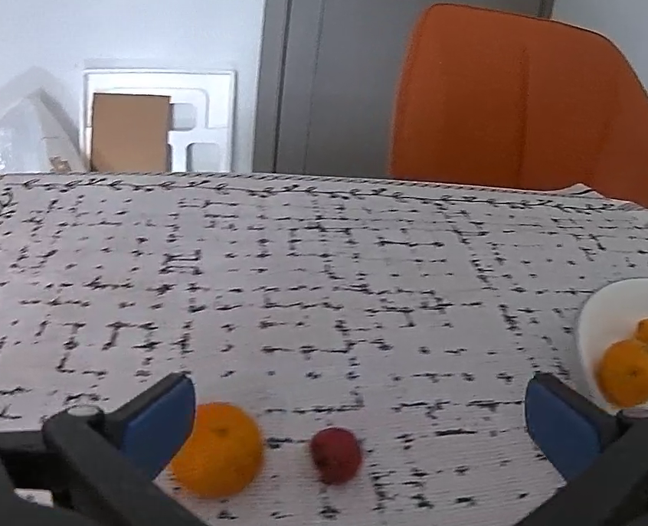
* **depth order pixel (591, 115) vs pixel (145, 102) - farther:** Pixel (145, 102)
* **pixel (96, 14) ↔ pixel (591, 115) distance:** 137.4 cm
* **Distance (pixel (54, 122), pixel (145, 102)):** 27.9 cm
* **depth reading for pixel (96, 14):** 146.9 cm
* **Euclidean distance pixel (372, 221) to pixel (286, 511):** 27.2 cm
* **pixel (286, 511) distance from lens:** 22.9 cm
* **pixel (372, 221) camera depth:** 45.6 cm
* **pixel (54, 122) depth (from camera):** 150.1 cm
